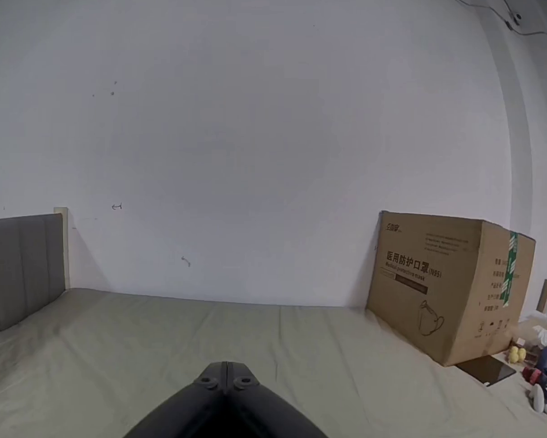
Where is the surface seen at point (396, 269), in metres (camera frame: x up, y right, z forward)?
(-0.210, 0.564, 1.074)

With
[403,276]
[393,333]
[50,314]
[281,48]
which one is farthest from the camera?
[281,48]

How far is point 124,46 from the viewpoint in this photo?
3.097ft

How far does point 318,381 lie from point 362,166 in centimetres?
98.6

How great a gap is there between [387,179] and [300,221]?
1.720ft

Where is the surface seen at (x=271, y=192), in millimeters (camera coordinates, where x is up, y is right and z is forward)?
(116, -9, 1127)

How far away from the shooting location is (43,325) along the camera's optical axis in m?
0.539

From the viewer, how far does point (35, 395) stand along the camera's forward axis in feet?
0.889

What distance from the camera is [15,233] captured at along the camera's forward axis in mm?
546

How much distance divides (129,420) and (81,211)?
0.972 metres

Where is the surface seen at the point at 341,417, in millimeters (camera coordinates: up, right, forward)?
(-417, 170, 436)

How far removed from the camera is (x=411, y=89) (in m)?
1.278

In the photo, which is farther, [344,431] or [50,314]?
[50,314]

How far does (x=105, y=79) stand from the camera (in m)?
0.935

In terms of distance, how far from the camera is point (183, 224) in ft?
3.447

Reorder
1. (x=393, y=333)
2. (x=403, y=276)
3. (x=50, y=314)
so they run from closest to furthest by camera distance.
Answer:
(x=50, y=314) → (x=393, y=333) → (x=403, y=276)

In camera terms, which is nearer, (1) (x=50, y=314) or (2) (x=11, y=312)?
(2) (x=11, y=312)

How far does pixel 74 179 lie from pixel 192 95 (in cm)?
66.5

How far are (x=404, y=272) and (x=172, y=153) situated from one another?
1121mm

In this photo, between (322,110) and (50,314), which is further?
(322,110)

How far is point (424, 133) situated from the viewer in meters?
1.301

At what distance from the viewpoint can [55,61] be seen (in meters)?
0.853

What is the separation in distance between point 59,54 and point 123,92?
538 mm
